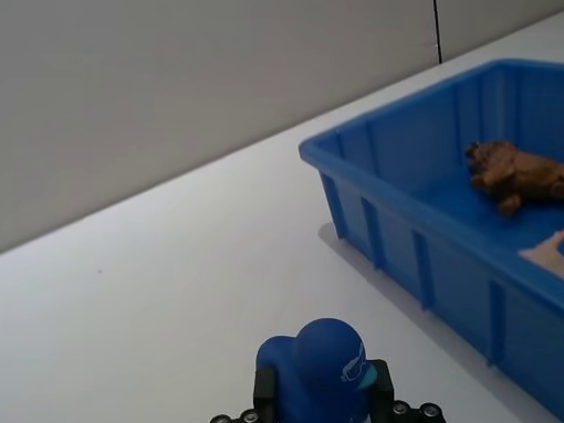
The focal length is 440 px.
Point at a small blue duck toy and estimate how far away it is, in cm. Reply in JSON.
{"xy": [324, 370], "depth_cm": 14.8}
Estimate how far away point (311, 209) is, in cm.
35.3
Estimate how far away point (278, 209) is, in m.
0.37
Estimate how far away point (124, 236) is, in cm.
38.9
